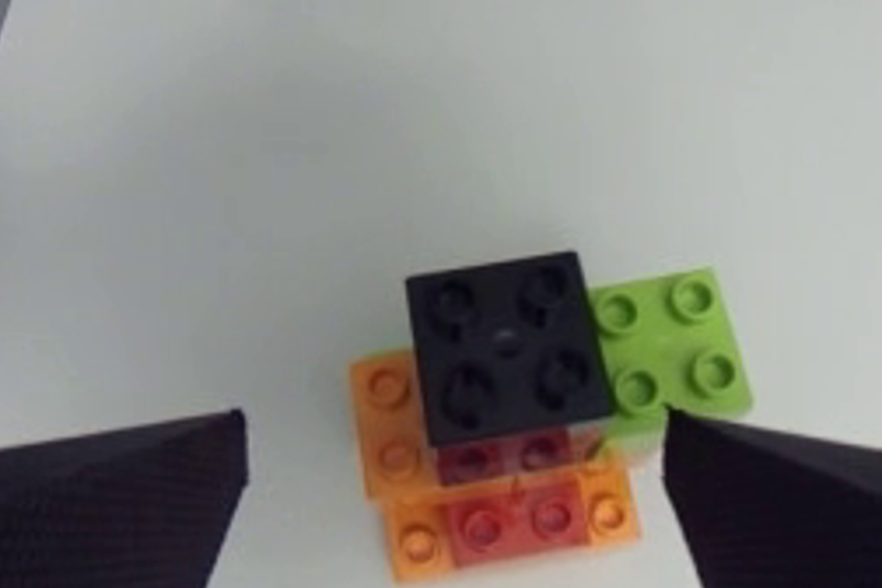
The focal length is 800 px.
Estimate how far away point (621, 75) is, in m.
0.285
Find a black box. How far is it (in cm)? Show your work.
Position in the image: (502, 316)
Endpoints: (419, 362), (592, 334)
Size in the image = √((592 − 419)² + (362 − 334)²) = 175 px
Real size ≈ 3.2 cm
Distance from the camera = focal length × real size ÷ size in the image = 800 × 3.2 ÷ 175 = 14.6 cm
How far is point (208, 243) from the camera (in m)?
0.254
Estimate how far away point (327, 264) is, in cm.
25.0
